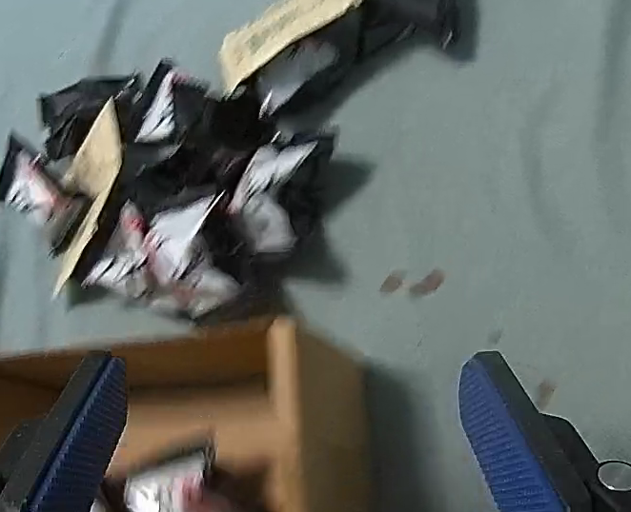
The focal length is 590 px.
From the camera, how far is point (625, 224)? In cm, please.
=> 20.8
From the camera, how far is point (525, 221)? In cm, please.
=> 22.7
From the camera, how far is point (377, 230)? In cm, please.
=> 25.5
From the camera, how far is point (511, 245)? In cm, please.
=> 22.7
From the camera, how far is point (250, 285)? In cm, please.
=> 24.9
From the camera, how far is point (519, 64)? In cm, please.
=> 25.0
